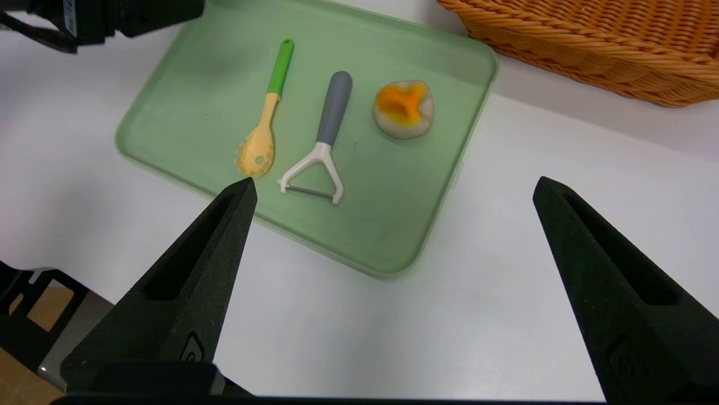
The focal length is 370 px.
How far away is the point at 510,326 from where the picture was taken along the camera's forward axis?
31.4 centimetres

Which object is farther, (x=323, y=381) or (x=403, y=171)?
(x=403, y=171)

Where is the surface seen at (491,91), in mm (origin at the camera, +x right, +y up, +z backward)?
(135, 118, -380)

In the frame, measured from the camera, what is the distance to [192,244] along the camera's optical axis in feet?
0.300

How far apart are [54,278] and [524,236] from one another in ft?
2.097

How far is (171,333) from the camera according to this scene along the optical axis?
6.8cm

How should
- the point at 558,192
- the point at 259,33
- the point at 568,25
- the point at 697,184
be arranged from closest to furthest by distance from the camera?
the point at 558,192
the point at 568,25
the point at 697,184
the point at 259,33

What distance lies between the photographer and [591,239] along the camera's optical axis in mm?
85

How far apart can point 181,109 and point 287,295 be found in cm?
26.1

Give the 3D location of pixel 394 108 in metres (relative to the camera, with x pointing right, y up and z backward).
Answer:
(0.030, 0.091, -0.346)

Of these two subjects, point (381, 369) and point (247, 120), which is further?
point (247, 120)

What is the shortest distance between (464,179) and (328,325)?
0.627ft

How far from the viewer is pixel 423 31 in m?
0.406

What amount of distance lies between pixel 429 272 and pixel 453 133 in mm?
143

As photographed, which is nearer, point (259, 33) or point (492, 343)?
point (492, 343)

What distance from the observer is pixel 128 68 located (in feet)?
1.535

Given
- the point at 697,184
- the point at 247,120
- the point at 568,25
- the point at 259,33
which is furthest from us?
the point at 259,33

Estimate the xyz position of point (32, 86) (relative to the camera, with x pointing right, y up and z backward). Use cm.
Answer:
(-44.4, 15.8, -48.5)

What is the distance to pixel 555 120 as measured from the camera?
0.361 meters

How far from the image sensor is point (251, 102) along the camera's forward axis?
420mm

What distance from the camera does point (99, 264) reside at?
394 mm

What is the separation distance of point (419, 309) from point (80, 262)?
371mm

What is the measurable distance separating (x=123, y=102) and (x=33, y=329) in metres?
0.352
